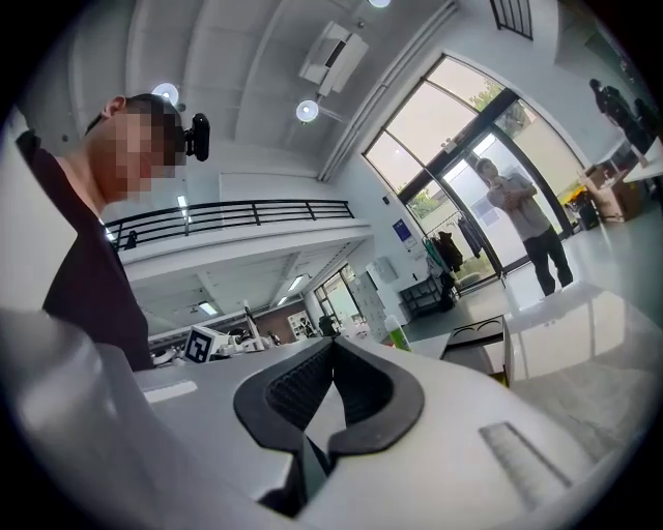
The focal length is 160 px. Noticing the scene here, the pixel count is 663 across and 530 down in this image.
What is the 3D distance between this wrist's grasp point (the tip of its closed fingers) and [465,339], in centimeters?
56.3

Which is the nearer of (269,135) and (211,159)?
(211,159)

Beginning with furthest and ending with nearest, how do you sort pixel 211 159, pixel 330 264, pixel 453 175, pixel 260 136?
pixel 330 264, pixel 260 136, pixel 211 159, pixel 453 175

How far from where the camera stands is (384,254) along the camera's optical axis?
3914 millimetres

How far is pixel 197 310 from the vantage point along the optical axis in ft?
9.40

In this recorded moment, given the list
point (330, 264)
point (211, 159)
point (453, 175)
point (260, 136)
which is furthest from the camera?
point (330, 264)

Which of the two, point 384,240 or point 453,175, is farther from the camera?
point 384,240

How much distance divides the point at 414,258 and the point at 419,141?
277.3cm

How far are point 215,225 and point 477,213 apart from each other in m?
5.15

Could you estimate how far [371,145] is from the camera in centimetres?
382.5

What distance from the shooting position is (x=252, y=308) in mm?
5480

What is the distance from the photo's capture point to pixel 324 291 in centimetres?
613.9

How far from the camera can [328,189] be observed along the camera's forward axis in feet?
15.18

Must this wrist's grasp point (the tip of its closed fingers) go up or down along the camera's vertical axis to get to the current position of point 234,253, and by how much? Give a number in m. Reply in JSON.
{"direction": "up", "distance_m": 0.174}

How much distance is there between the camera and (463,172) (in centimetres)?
235.4

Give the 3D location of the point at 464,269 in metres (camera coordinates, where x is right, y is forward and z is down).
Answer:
(2.836, 2.817, 0.196)

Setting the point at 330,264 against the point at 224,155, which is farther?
the point at 330,264

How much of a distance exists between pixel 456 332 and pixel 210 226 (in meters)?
3.71

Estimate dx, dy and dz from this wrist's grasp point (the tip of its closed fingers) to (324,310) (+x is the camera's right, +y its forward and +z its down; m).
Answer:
(-0.359, 5.928, 1.911)

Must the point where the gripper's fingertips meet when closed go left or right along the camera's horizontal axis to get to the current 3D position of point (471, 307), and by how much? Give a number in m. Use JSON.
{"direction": "right", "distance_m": 2.315}

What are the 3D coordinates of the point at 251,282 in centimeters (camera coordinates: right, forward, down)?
(-217.6, 381.3, 56.5)

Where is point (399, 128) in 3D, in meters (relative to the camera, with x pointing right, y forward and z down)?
(1.661, 3.104, -3.357)

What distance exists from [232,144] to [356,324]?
277.40 inches

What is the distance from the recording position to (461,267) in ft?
9.39

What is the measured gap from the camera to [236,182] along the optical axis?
3255 mm

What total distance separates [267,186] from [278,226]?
5.438 feet

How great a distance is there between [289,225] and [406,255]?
8.715ft
